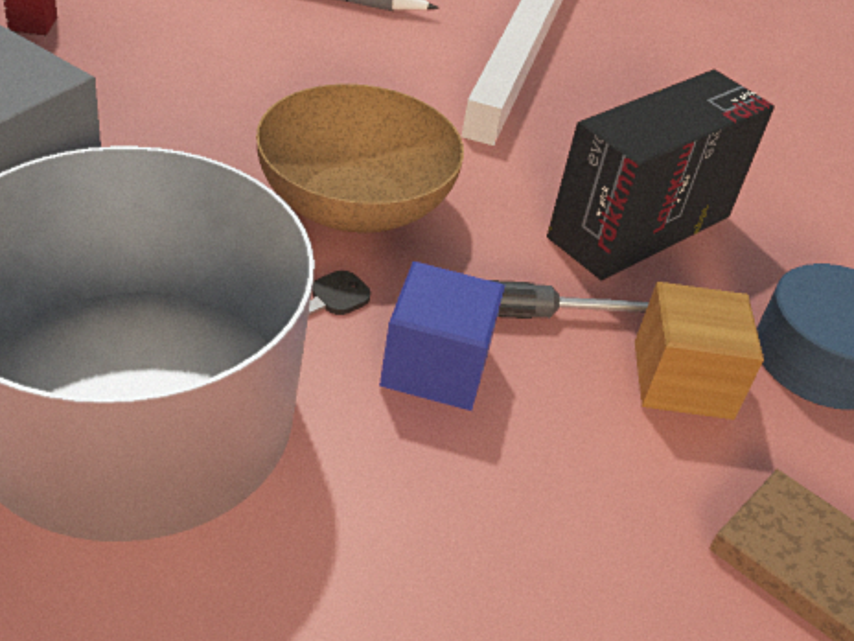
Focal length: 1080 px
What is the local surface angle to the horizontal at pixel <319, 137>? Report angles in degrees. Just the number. 47
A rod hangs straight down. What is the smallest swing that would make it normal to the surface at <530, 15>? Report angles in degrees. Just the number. 0
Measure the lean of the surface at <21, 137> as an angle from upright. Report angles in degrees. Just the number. 0
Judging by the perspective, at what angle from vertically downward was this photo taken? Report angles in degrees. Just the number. 47
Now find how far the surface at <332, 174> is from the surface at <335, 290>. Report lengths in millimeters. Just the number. 75
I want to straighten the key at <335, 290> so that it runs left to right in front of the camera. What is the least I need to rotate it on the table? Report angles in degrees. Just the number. 40
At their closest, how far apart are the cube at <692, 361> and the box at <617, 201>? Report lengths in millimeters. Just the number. 36
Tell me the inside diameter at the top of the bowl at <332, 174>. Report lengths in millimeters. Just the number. 83
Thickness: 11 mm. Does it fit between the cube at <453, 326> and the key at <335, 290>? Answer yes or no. yes
